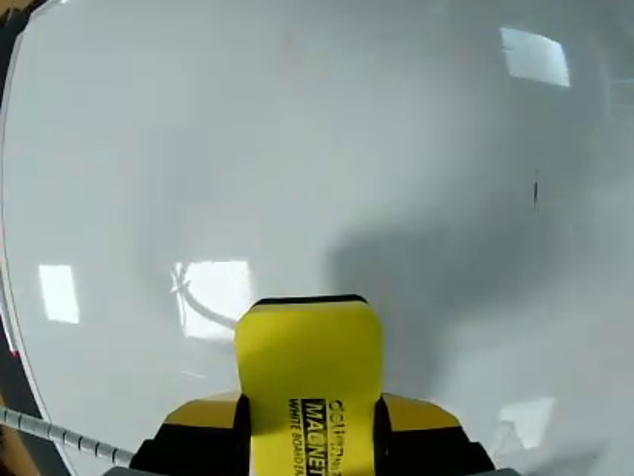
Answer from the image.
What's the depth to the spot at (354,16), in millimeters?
Approx. 157 millimeters.
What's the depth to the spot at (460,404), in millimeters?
Approx. 171 millimeters.
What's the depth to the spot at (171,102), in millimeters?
Approx. 175 millimeters.
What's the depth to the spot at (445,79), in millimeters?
Approx. 155 millimeters.
